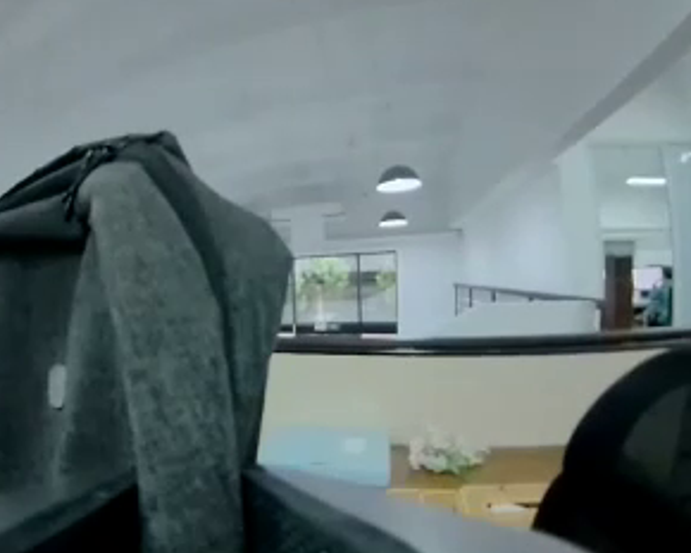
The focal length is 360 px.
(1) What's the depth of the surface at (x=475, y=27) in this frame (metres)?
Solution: 3.430 m.
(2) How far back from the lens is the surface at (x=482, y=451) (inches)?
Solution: 36.9 in.
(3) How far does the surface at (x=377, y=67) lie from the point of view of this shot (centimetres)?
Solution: 396.5 cm.
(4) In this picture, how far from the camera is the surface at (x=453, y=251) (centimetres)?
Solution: 698.6 cm.
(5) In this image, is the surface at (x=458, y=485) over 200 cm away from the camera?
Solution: No.
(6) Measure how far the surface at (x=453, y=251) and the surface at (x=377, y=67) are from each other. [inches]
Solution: 152.0 in.
